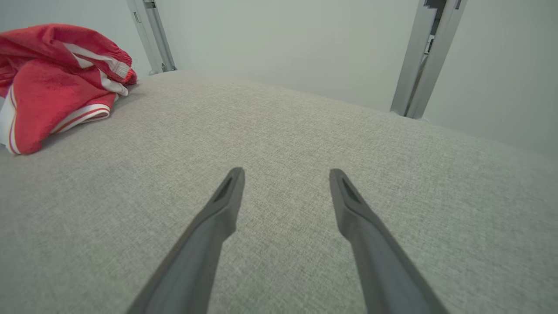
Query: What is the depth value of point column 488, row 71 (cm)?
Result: Somewhere near 39.4 centimeters.
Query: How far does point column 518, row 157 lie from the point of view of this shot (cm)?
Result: The camera is 19.3 centimeters from point column 518, row 157.
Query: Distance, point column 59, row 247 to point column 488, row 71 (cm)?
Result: 64.5 centimeters
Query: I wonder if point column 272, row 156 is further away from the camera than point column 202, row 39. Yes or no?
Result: no
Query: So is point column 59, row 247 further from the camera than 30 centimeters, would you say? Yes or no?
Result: no
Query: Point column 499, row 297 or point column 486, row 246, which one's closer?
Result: I'd say point column 499, row 297.
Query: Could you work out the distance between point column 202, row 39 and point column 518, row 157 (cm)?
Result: 90.2 centimeters or so.
